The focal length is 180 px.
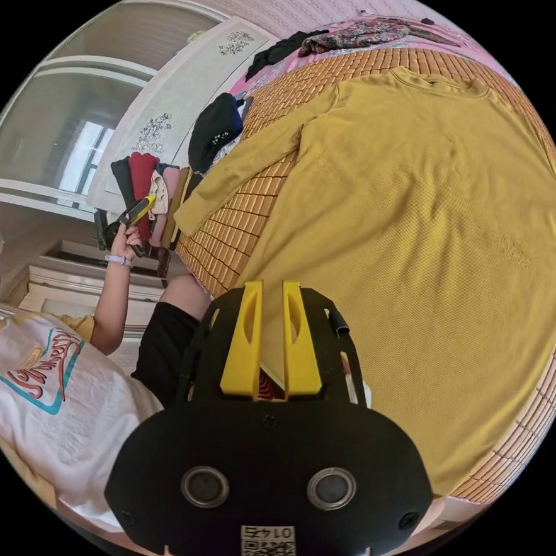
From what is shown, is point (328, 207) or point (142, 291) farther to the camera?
point (142, 291)

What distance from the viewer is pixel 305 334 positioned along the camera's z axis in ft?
0.26

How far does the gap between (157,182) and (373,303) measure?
2.314 feet

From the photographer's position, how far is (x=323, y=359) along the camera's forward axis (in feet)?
0.22

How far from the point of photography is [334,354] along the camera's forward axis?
2.73 inches

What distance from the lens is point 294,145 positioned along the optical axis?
279 mm

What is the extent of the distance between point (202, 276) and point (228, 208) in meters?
0.17

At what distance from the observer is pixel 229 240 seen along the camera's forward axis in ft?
1.15

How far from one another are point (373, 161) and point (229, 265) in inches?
11.83

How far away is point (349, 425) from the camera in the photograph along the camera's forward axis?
0.04 m

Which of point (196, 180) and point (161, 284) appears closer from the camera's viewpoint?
point (196, 180)

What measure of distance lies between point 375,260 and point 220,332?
165 mm

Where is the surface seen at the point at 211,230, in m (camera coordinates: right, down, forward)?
(-0.169, -0.122, 0.423)

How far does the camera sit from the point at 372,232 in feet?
0.58

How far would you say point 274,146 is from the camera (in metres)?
0.29

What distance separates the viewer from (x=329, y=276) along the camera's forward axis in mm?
195

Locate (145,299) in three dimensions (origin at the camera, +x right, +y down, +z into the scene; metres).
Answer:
(-1.630, 0.259, 1.785)

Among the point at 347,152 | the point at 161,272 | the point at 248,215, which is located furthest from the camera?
the point at 161,272

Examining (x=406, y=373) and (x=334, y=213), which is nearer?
(x=406, y=373)

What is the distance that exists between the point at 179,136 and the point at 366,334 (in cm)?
118.8

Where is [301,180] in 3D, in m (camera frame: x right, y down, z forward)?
(0.036, -0.146, 0.241)

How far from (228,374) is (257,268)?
0.689 ft

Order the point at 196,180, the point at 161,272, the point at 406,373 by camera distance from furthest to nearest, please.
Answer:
the point at 161,272
the point at 196,180
the point at 406,373
